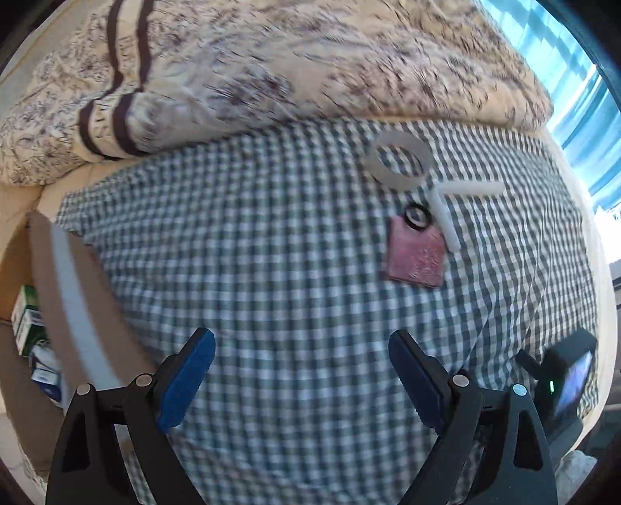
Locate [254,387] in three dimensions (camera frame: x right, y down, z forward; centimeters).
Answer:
(-4.6, 11.7, 20.3)

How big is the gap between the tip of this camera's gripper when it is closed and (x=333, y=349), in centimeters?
9.7

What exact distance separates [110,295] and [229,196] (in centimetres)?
21.2

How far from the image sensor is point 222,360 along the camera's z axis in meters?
0.213

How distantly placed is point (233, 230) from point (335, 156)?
0.155 m

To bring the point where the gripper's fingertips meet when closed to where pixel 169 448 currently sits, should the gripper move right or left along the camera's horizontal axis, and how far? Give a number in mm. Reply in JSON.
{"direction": "left", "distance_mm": 35}

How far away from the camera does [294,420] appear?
0.628 ft

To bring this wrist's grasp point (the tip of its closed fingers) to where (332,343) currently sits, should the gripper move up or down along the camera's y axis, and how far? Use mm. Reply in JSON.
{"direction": "down", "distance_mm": 39}

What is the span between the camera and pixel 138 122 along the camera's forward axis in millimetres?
245

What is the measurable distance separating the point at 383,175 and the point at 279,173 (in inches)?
4.87

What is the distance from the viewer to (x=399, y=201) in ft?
0.831

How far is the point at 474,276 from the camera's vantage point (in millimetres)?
219

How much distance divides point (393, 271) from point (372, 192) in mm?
96

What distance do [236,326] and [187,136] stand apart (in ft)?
0.884

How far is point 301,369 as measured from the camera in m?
0.207

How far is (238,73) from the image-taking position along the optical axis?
24.6cm

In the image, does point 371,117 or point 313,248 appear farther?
point 371,117

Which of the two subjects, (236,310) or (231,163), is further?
(231,163)

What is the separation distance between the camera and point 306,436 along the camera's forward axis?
185 millimetres

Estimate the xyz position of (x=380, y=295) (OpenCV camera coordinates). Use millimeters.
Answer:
(77, 31, 224)

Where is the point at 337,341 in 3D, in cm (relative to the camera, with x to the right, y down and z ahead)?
(3.2, 7.2, 21.4)

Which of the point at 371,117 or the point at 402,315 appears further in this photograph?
the point at 371,117

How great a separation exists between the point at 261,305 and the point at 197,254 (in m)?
0.095

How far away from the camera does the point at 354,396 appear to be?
0.195 metres

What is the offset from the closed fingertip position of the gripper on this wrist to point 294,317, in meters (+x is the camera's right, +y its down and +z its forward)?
(-0.008, 0.016, 0.092)
